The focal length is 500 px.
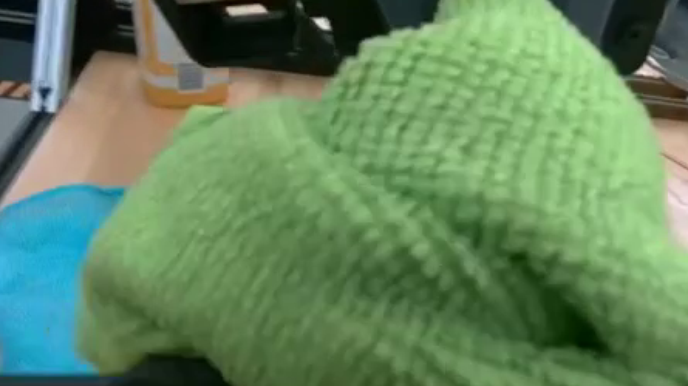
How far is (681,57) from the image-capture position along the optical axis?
2.930 metres

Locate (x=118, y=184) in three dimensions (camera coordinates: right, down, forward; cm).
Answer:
(-16.4, -0.6, 37.6)

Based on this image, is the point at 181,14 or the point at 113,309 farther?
the point at 181,14

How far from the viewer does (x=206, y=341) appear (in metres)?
0.062

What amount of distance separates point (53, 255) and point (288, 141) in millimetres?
278

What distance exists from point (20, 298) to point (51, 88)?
231 mm

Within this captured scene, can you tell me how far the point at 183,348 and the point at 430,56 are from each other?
4.7 cm

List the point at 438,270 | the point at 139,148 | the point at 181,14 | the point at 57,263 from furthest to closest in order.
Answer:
the point at 139,148, the point at 57,263, the point at 181,14, the point at 438,270

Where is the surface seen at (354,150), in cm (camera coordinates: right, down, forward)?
(0.1, -0.5, 6.0)

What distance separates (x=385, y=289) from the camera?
0.179 feet

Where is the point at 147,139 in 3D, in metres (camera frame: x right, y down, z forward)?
(-0.158, -0.043, 0.416)

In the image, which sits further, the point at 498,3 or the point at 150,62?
the point at 150,62

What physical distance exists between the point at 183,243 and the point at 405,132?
31 millimetres

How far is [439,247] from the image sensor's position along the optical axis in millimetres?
53

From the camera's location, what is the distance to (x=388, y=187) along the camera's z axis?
56mm

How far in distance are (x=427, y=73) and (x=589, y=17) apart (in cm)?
4.4

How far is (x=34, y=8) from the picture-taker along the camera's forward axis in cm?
50.2

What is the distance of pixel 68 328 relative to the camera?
24.5cm

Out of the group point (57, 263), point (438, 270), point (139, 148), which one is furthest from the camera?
point (139, 148)

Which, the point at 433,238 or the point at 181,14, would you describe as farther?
the point at 181,14

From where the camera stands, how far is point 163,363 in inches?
2.46

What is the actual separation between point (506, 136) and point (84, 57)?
51.6 cm

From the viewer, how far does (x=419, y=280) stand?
0.053 meters
